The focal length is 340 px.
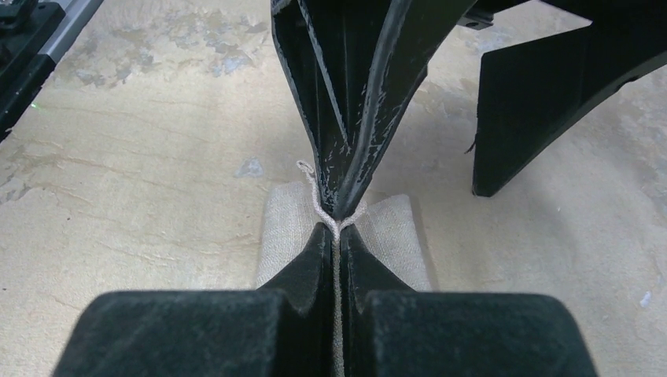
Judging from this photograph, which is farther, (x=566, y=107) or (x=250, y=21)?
(x=250, y=21)

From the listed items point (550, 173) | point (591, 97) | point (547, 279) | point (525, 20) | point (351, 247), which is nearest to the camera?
point (351, 247)

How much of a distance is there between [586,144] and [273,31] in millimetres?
197

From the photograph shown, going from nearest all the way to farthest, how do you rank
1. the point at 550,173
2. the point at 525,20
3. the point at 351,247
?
the point at 351,247
the point at 550,173
the point at 525,20

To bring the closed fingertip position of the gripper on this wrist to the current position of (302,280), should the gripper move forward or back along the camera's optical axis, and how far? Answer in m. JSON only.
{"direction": "back", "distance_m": 0.065}

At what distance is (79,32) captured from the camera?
316mm

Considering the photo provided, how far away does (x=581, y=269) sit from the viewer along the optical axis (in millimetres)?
166

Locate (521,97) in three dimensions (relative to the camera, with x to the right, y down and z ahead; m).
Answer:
(0.088, -0.047, 0.164)

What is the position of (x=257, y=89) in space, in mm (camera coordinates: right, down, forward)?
(-61, -77, 251)

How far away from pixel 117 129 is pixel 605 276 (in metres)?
0.30

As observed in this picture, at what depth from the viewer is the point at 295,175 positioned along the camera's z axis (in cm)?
20.6

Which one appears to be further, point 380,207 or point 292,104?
point 292,104

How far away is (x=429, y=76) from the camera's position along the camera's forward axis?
24.9cm

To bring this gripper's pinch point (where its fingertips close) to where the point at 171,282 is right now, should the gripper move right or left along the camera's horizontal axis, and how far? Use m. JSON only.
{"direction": "left", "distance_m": 0.084}

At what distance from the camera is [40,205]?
0.20m

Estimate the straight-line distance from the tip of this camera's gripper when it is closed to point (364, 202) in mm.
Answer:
44

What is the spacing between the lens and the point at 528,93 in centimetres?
16.1

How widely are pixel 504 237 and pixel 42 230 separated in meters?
0.26

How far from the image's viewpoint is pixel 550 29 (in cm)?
27.4

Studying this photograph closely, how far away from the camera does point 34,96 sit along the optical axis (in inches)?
10.39

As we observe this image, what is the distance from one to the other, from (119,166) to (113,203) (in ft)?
0.09

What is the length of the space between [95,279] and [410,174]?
7.09 inches

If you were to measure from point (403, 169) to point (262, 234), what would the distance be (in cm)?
9.0

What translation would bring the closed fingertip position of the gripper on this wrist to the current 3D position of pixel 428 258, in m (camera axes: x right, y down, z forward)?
(0.046, 0.017, 0.023)

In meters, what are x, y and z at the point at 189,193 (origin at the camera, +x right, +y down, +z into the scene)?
(-0.090, 0.000, 0.203)

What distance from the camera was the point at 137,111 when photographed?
24.5 centimetres

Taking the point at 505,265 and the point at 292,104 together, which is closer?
the point at 505,265
